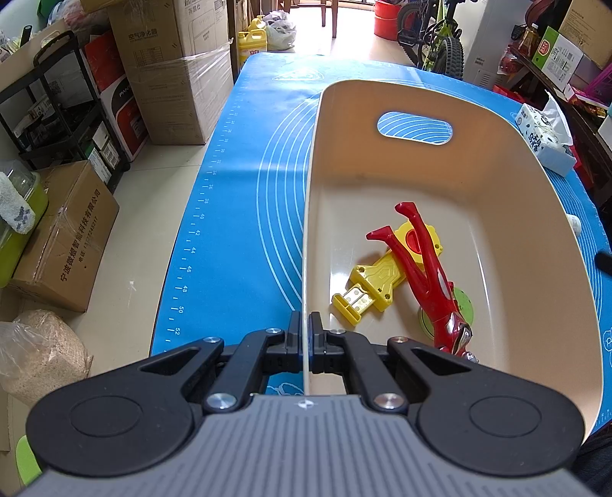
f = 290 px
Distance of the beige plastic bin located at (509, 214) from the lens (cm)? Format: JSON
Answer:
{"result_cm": 22.8}
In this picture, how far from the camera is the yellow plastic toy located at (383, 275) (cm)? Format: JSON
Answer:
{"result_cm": 22.3}
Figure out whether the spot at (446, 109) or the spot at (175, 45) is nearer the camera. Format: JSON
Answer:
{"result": "spot at (446, 109)"}
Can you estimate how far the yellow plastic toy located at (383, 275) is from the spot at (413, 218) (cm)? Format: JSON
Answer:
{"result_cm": 5.3}
